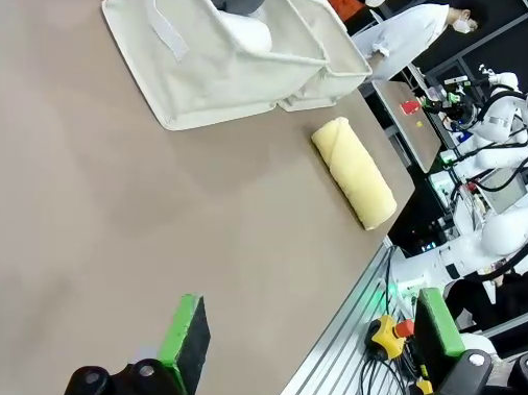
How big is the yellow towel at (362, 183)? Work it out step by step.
Physical size ≈ 20.8 cm
Edge pixels: (325, 124), (385, 220)
Apparent size = √((385 − 325)² + (220 − 124)²) = 113 px
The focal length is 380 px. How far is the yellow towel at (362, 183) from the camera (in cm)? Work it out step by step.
Depth = focal length × physical size / apparent size = 380 × 20.8 / 113 = 69.9 cm
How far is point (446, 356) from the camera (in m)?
0.103
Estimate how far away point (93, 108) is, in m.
0.342
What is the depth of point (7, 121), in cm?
25.3
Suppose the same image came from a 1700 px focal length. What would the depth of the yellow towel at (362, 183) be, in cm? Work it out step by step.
Depth = focal length × physical size / apparent size = 1700 × 20.8 / 113 = 312.9 cm
